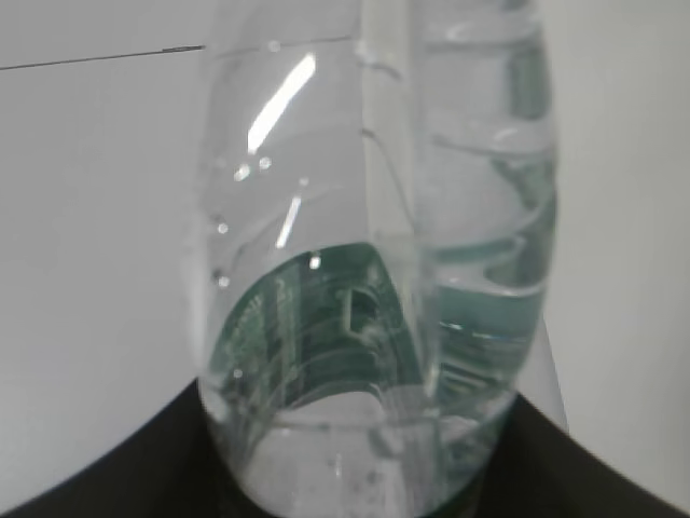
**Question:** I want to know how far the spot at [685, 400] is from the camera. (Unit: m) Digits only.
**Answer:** 0.199

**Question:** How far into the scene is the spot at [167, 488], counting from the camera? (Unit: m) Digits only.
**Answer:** 0.072

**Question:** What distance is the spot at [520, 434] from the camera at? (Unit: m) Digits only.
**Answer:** 0.086

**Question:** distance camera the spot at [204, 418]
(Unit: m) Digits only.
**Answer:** 0.090

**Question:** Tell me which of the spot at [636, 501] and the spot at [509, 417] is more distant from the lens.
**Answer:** spot at [509, 417]

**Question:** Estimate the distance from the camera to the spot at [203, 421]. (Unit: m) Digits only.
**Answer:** 0.089

